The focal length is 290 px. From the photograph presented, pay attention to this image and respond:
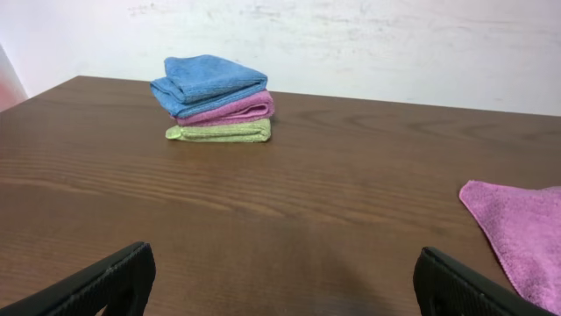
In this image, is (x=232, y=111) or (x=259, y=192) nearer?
(x=259, y=192)

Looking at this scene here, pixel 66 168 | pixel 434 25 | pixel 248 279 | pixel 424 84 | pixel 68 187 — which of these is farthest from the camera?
pixel 424 84

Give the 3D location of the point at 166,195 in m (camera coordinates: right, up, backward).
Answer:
(-0.139, -0.044, -0.338)

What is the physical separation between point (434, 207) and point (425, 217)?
23 millimetres

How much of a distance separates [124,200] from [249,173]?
15.2cm

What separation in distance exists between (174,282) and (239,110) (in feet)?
0.88

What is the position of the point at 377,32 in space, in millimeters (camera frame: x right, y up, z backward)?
(186, 247, -557)

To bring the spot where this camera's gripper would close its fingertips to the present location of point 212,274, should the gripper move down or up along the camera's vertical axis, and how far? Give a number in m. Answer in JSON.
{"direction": "down", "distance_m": 0.071}

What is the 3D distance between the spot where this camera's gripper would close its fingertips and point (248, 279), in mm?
178

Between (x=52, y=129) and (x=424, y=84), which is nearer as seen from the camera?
(x=52, y=129)

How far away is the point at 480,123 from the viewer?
0.53 m

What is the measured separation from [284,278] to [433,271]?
0.19 meters

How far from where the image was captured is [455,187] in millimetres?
371

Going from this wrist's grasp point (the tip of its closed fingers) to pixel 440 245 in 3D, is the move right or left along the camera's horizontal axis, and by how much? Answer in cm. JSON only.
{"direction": "right", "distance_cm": 16.5}

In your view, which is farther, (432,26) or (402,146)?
(432,26)

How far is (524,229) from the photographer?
0.31 m

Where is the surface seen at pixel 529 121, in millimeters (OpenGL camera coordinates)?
(474, 71, -540)

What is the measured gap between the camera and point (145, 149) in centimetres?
41.4

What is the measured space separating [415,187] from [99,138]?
0.47 m

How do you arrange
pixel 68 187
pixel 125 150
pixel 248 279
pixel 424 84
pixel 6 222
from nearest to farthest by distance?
pixel 248 279
pixel 6 222
pixel 68 187
pixel 125 150
pixel 424 84

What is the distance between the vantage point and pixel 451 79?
581 mm

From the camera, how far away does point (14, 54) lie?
68.2 cm

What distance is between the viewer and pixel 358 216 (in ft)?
1.06

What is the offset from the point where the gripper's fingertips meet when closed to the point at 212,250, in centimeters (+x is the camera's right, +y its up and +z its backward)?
(-6.8, -5.6, -18.3)

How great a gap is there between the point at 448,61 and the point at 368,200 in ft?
1.31

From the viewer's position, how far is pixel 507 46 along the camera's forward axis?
0.54 m

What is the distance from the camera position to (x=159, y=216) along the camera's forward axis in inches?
12.23
